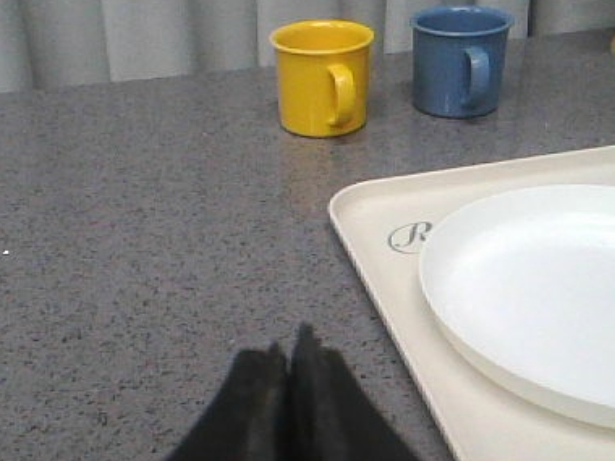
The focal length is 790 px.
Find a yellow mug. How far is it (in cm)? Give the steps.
Pixel: (321, 52)
Edge pixels: (277, 78), (368, 78)
Apparent size = 368 - 277 = 91 px
Actual size ≈ 6.7 cm
Depth = focal length * actual size / apparent size = 790 * 6.7 / 91 = 58.2 cm
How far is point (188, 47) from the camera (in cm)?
71.7
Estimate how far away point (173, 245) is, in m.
0.46
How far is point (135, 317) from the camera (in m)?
0.40
